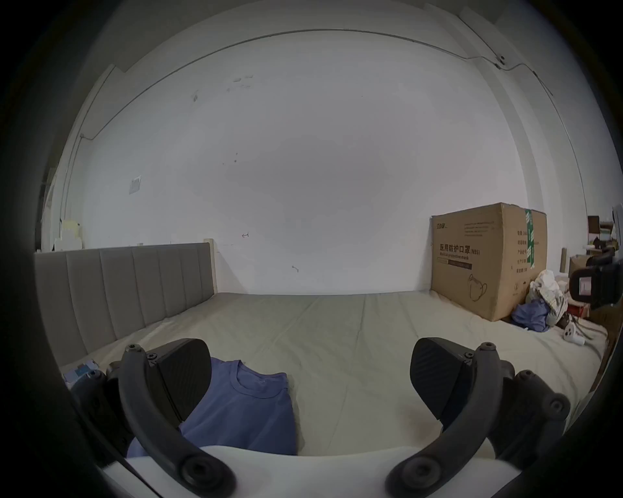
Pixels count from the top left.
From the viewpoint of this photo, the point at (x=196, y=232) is 120.1 centimetres away.
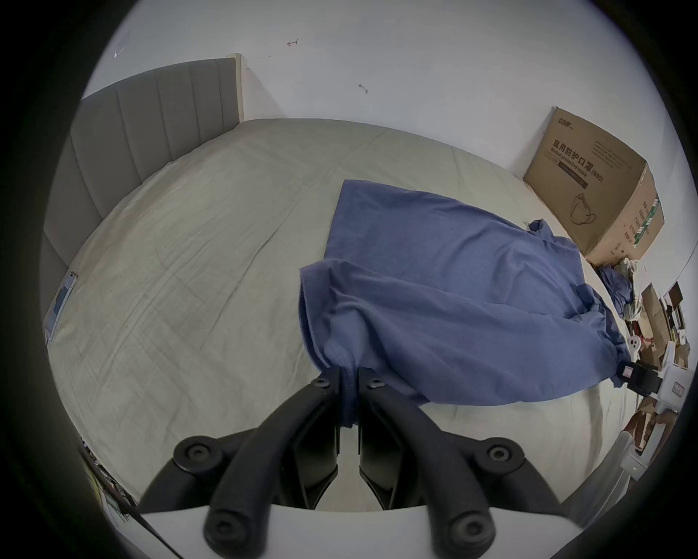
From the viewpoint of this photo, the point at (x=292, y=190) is 31.5 centimetres away.
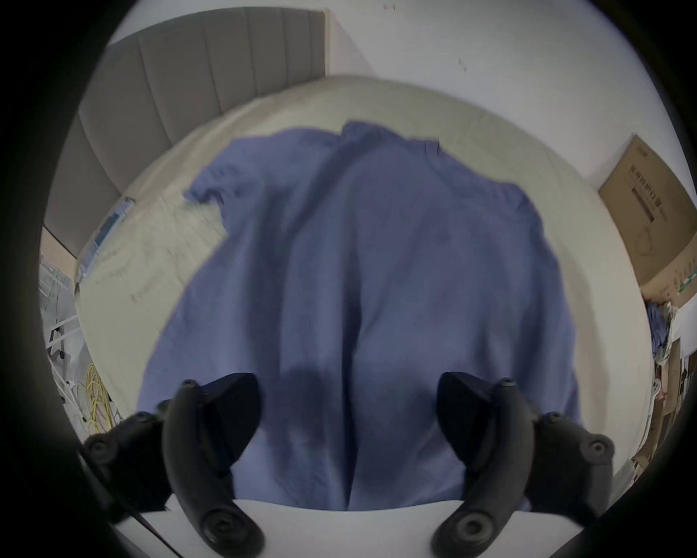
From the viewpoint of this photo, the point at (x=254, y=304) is 13.3 centimetres away.
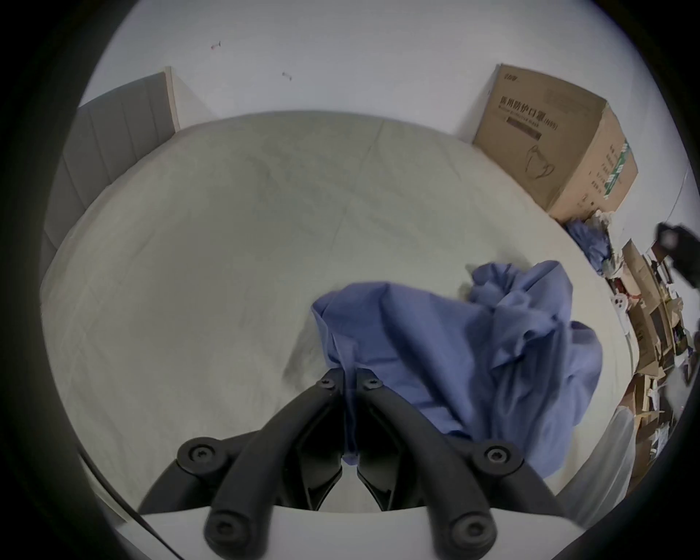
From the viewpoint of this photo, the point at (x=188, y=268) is 17.6 centimetres away.
